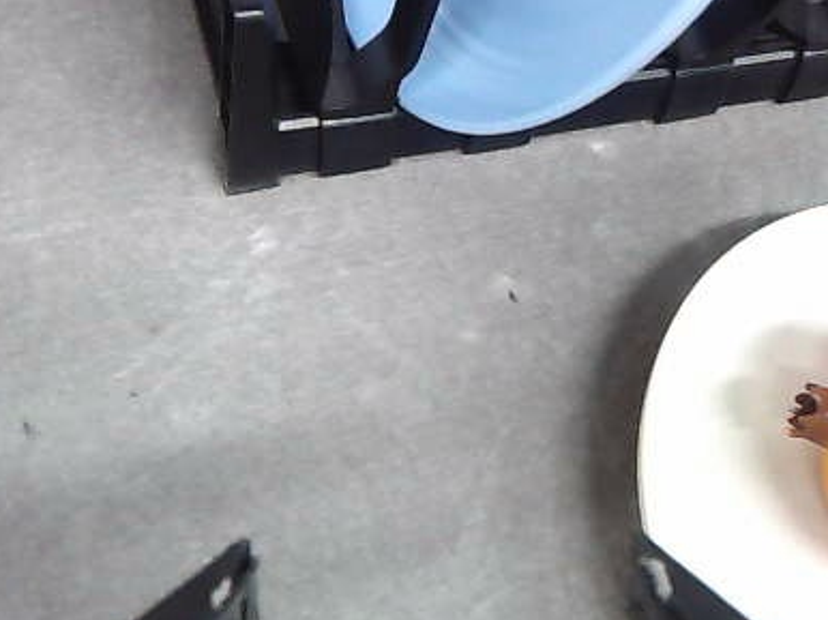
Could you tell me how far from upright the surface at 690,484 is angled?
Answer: 66 deg
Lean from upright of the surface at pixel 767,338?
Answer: 57 deg
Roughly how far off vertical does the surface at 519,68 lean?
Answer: 33 deg
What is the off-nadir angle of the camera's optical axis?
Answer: 26 deg
